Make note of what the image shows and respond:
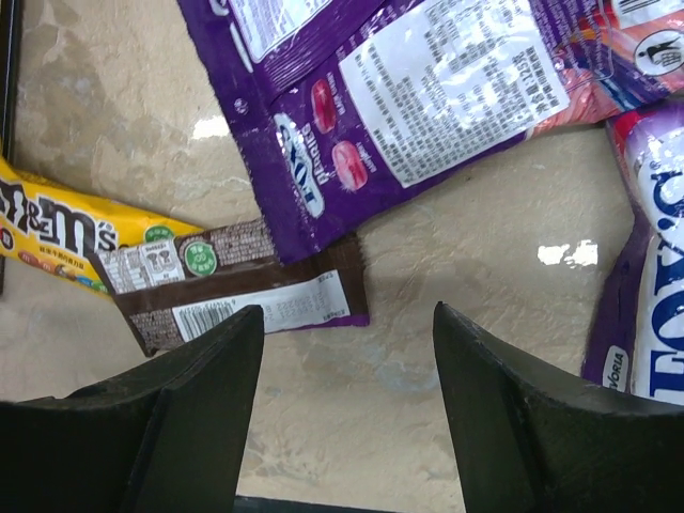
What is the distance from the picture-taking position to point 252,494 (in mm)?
248

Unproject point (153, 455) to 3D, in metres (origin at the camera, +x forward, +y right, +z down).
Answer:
(0.068, -0.032, 0.031)

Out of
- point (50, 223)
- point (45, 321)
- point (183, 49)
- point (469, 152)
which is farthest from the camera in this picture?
point (45, 321)

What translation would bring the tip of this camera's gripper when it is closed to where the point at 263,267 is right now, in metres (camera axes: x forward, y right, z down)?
(0.037, -0.037, -0.016)

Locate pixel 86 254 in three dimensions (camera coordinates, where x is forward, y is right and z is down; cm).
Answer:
(21.2, -13.5, -0.4)

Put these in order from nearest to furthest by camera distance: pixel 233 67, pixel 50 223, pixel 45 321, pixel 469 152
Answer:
pixel 469 152, pixel 233 67, pixel 50 223, pixel 45 321

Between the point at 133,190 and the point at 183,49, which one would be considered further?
the point at 133,190

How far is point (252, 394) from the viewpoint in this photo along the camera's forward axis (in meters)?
0.133

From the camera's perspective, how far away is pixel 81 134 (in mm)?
214

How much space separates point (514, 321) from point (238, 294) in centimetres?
12.2

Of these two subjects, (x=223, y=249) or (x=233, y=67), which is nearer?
(x=233, y=67)

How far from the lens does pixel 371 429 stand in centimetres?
21.1

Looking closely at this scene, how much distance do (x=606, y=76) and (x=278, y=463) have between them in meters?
0.233

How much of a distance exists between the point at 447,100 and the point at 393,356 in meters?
0.114

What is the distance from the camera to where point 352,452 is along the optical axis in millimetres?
219

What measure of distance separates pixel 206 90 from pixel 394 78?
9.7 cm

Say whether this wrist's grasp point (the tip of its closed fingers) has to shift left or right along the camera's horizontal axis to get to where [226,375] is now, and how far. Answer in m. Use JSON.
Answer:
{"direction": "left", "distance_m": 0.030}

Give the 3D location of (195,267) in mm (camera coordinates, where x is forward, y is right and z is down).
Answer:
(195, -72, 2)

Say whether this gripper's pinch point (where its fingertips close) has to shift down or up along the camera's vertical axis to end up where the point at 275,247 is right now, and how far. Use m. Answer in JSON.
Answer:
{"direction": "up", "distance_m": 0.024}

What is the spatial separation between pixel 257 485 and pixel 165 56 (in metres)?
0.234

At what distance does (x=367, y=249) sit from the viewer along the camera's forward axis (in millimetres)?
185

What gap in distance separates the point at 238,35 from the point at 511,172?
117mm

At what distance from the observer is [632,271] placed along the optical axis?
0.141 m

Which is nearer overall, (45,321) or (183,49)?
(183,49)

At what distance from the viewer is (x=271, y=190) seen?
16.9 cm

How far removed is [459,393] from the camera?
0.116 metres

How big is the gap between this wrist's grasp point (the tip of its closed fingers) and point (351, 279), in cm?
3.9
